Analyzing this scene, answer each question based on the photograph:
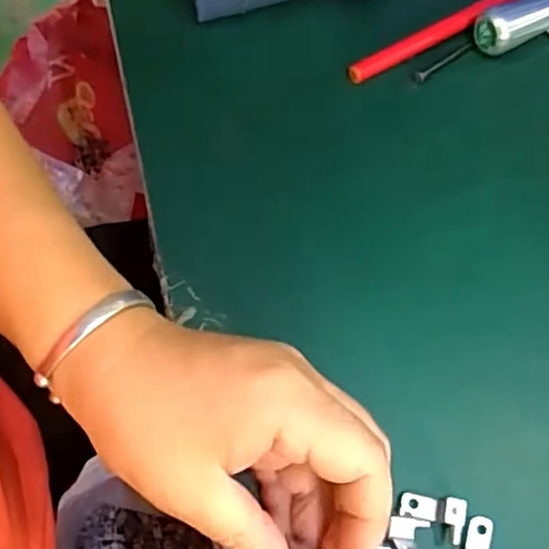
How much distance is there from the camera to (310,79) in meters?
0.345

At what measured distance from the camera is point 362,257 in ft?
1.059

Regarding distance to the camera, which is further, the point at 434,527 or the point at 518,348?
the point at 518,348

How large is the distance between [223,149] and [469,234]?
12.4 cm

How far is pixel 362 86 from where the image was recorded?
1.137 ft

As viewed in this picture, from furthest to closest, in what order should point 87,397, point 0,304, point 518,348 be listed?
point 518,348, point 0,304, point 87,397

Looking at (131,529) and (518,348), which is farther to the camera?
(131,529)

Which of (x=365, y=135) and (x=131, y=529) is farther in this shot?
(x=131, y=529)

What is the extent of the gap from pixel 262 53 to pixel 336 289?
0.416ft

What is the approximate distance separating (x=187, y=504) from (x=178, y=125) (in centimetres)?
19.3

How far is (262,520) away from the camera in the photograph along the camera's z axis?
231 millimetres

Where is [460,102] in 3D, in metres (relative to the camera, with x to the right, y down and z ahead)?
(0.092, -0.085, 0.351)

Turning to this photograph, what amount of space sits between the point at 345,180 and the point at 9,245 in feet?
0.546

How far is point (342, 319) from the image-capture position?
1.026 feet

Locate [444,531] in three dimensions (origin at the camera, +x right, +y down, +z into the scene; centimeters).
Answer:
(6.8, 10.4, 27.3)

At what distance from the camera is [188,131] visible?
1.106 ft

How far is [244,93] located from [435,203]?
10.8 centimetres

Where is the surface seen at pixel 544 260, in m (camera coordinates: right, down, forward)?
(0.123, -0.006, 0.321)

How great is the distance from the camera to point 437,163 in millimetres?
335

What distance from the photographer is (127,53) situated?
1.145 feet

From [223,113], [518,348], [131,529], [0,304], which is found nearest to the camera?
[0,304]

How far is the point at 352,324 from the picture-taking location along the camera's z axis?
0.312m
